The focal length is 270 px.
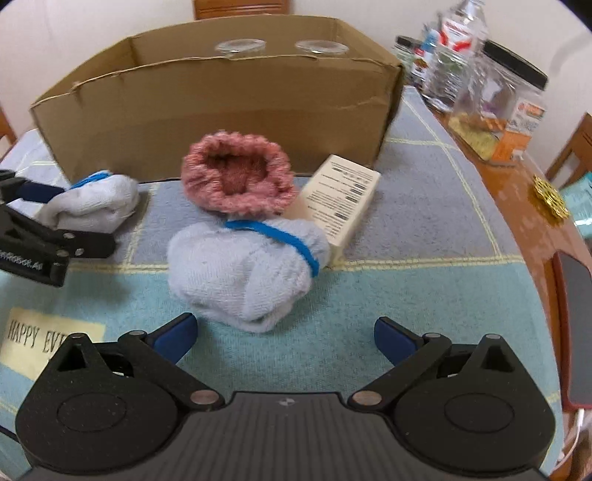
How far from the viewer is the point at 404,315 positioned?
0.513ft

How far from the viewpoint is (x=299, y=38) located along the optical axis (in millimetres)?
278

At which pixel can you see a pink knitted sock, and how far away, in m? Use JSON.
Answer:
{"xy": [239, 178], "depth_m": 0.136}

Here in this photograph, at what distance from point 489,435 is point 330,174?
178 millimetres

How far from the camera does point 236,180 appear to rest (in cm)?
13.6

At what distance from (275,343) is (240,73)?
6.30 inches

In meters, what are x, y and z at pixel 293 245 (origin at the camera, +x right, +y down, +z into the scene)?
(0.003, -0.004, 0.126)

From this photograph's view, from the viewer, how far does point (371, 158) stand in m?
0.205

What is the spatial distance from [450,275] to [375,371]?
0.299 ft

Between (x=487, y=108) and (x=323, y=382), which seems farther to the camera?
(x=487, y=108)

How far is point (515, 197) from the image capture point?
234mm

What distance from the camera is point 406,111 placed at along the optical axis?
0.308m

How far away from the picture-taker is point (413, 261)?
7.03 inches

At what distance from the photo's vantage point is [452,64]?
271mm

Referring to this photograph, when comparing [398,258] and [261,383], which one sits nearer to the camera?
[261,383]

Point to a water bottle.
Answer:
[455, 41]

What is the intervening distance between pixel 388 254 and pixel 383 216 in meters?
0.035

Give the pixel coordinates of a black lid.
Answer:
(515, 64)

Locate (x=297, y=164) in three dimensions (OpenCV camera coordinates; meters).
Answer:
(0.009, -0.071, 0.210)

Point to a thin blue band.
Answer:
(275,233)
